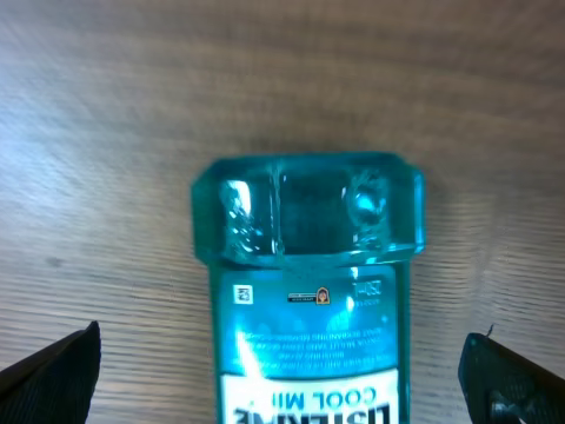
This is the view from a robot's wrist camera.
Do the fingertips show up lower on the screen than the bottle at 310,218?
yes
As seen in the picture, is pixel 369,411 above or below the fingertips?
below
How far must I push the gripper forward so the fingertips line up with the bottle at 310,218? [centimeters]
3.4 cm
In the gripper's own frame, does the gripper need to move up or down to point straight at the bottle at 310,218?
up
